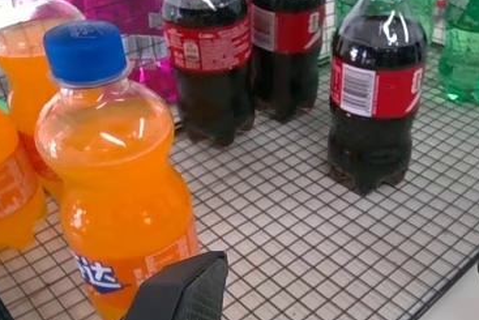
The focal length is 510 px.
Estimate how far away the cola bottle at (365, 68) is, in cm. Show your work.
Actual span ~ 5.7 cm
Edges: (332, 65), (423, 74)
Apparent span = sqrt((423 - 332)**2 + (74 - 65)**2) = 91 px
Depth = focal length * actual span / apparent span = 510 * 5.7 / 91 = 31.9 cm
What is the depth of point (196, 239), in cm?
26.8
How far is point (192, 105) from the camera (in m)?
0.39
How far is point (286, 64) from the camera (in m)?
0.40
